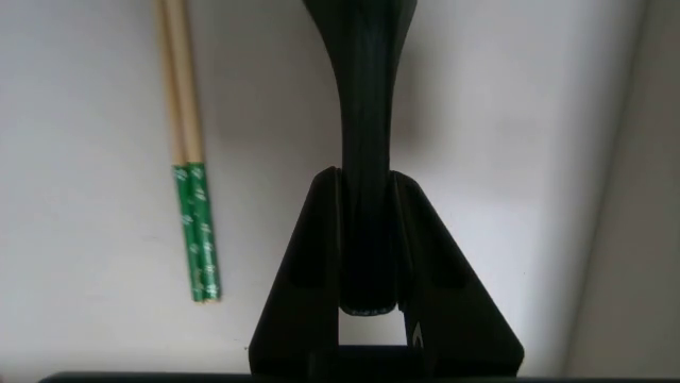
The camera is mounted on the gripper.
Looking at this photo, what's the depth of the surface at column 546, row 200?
170 mm

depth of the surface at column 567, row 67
156 mm

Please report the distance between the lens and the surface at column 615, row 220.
160 mm

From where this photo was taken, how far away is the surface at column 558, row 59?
154 mm

